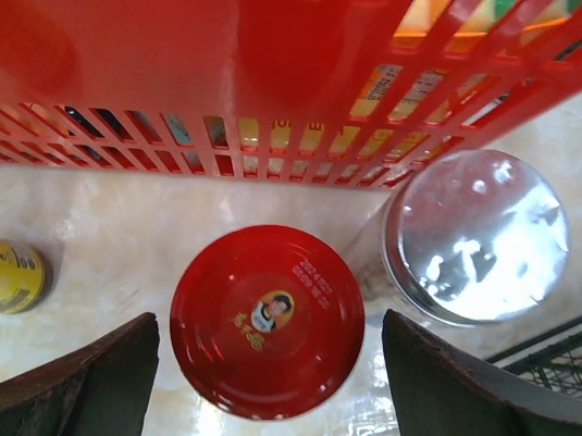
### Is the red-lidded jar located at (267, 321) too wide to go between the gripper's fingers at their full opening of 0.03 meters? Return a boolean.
true

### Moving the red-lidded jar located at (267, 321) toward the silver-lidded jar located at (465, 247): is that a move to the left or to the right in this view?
right

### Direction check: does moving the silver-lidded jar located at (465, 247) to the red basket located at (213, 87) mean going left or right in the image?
left

